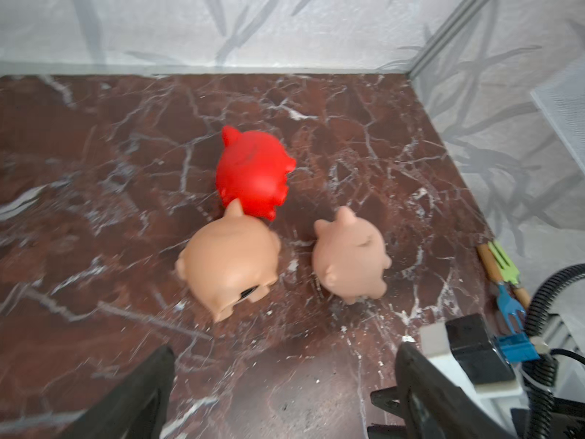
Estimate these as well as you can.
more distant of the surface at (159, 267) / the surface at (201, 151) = The surface at (201, 151)
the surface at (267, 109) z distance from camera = 48.5 centimetres
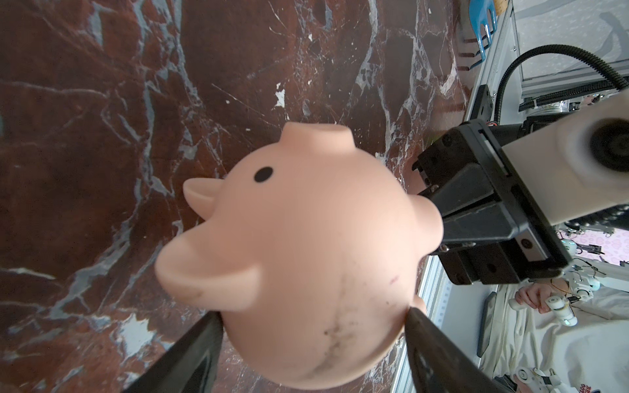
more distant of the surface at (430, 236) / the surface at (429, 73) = The surface at (429, 73)
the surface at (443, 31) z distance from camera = 29.3 centimetres
